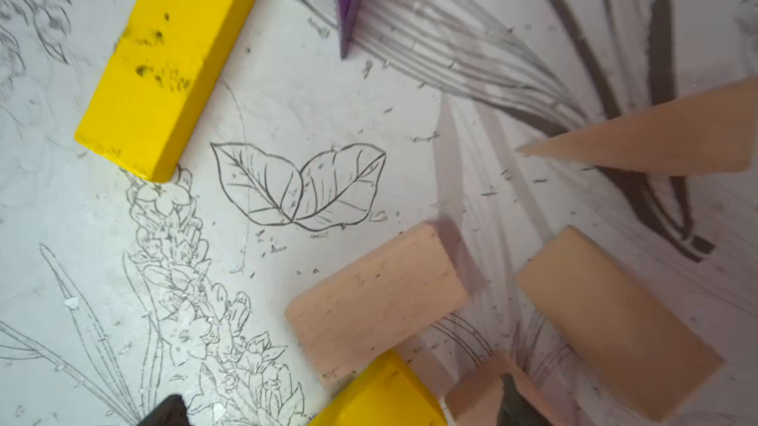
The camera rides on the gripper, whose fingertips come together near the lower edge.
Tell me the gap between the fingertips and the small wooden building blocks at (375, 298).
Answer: about 3.9 cm
